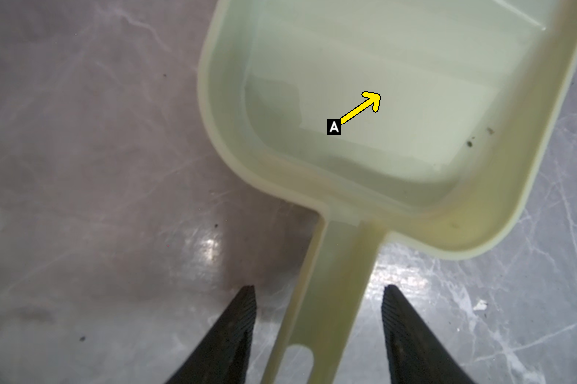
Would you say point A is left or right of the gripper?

Right!

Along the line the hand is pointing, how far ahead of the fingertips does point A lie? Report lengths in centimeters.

It's 4.0 centimeters.

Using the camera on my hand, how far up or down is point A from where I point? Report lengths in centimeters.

It's 6.3 centimeters up.

